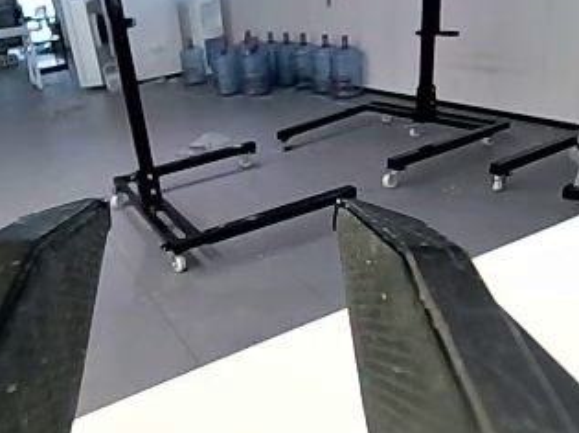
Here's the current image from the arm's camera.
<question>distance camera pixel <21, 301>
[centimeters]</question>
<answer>6.4 cm</answer>
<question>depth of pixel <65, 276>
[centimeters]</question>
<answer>7.8 cm</answer>
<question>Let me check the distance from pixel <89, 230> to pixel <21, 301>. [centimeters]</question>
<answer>2.4 cm</answer>
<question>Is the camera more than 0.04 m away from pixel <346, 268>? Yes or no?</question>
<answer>yes</answer>
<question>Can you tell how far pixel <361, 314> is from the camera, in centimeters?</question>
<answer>9.0 cm</answer>
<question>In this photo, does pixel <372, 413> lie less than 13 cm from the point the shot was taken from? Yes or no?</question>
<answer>yes</answer>
